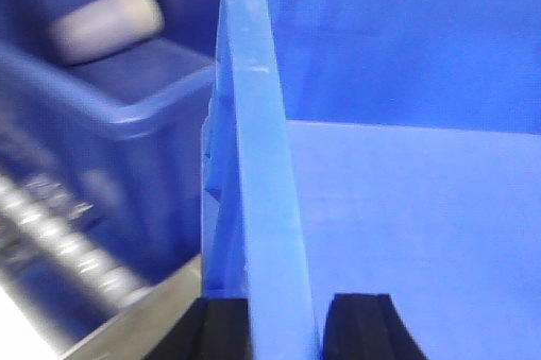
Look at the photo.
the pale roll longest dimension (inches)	5.8
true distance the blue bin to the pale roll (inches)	22.0
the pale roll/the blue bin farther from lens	pale roll
